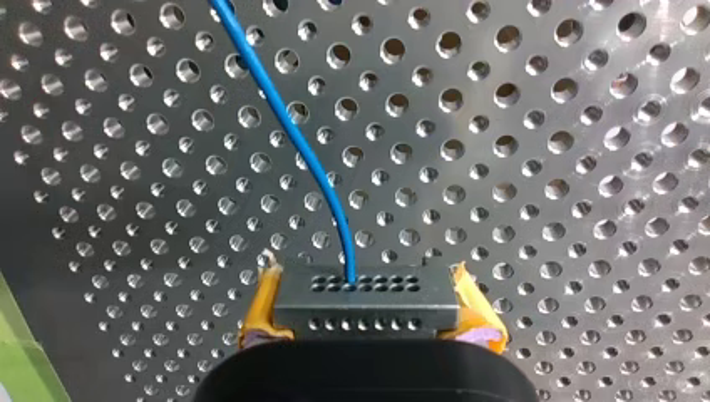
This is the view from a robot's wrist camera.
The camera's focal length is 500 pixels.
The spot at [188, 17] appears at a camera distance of 18.7 centimetres.
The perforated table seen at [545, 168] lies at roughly 20.0 centimetres from the camera.
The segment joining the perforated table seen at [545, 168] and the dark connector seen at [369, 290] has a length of 11.5 centimetres.
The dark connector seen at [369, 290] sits 11.7 centimetres from the camera.
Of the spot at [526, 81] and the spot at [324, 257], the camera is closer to the spot at [526, 81].
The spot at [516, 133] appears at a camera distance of 19.4 centimetres.
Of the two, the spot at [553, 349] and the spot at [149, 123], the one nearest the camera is the spot at [149, 123].
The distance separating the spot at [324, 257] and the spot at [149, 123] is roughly 9.5 centimetres.
